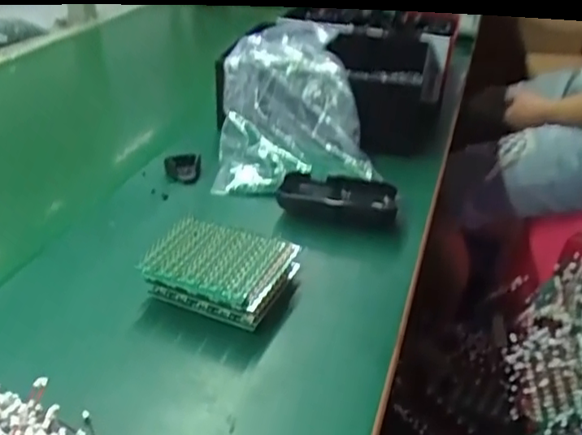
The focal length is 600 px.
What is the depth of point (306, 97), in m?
0.620
